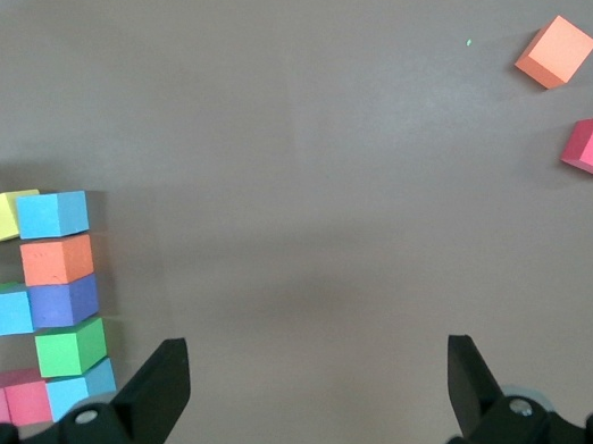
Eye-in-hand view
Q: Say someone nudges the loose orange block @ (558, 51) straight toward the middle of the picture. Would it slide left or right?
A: left
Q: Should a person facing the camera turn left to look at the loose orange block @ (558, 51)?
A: yes
